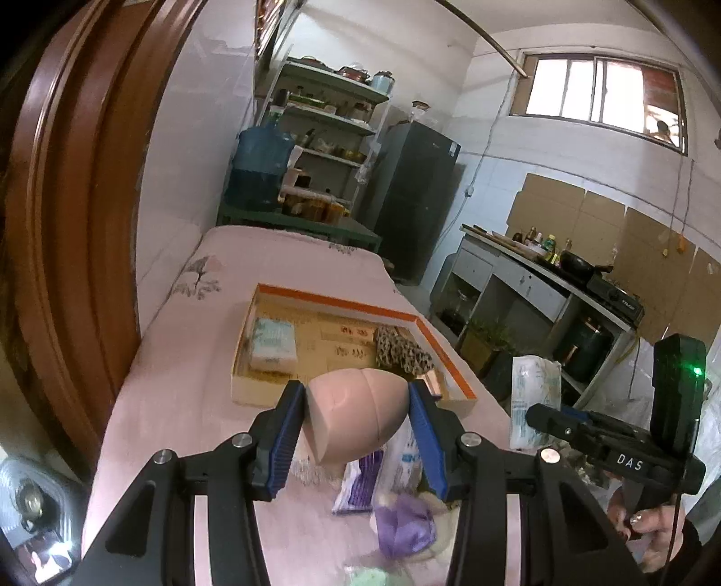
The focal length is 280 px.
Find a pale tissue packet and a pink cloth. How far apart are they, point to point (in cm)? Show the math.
Pale tissue packet: pixel (272, 345), depth: about 30.1 cm
Pink cloth: pixel (189, 392), depth: about 23.6 cm
Offset across the image: about 8.7 cm
Depth offset = 30.1 - 23.6 = 6.5 cm
Straight-line distance = sqrt(offset across the image^2 + depth offset^2) = sqrt(8.7^2 + 6.5^2) = 10.9 cm
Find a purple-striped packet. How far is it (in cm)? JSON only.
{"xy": [358, 485], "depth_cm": 18.1}
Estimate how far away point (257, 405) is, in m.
0.255
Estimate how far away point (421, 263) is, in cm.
269.7
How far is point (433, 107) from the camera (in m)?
2.262
